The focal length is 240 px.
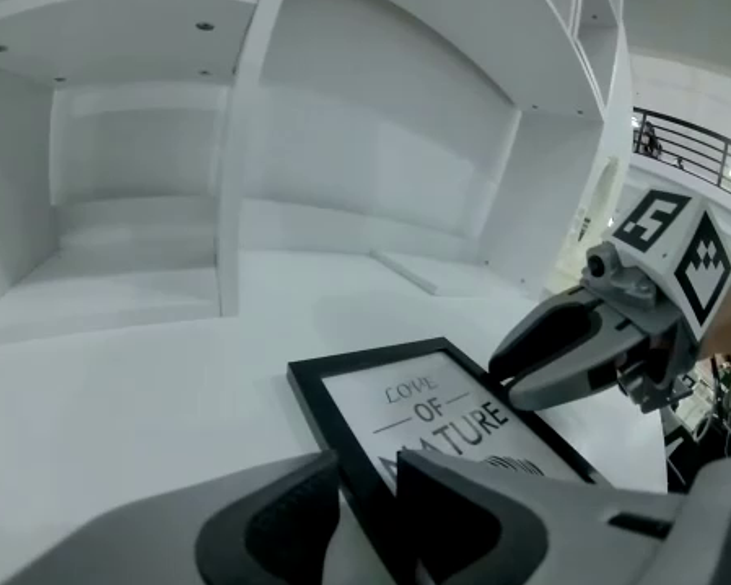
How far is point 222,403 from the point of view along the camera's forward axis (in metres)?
0.120

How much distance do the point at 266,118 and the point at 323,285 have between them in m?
0.301

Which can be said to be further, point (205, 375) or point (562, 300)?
point (562, 300)

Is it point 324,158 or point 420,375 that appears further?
point 324,158

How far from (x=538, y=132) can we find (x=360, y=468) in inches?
33.90

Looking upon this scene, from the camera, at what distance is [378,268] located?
0.453 m

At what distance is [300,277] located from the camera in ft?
1.061

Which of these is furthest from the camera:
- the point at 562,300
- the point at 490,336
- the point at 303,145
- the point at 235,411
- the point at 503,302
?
the point at 503,302

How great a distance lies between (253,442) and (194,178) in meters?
0.407

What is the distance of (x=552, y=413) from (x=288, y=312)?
27.0 cm

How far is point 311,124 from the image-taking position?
394 millimetres

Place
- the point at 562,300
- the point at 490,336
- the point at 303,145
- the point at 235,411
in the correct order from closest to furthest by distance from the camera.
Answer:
the point at 235,411
the point at 562,300
the point at 490,336
the point at 303,145

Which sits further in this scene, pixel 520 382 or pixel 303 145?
pixel 303 145

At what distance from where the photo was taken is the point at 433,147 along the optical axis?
0.529m

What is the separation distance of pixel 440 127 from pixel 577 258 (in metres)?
1.249

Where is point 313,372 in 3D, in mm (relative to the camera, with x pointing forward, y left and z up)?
(139, 31, -47)

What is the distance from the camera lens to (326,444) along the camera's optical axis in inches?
4.17

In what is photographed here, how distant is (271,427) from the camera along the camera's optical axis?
0.114 meters

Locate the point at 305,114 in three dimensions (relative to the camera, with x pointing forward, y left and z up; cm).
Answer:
(38.2, 10.2, 30.7)

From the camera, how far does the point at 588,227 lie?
4.341 ft

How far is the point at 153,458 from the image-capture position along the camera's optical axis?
7.7 centimetres

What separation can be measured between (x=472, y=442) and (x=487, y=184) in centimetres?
73.8

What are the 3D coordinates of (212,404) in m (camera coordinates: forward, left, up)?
(0.117, 0.088, -0.061)
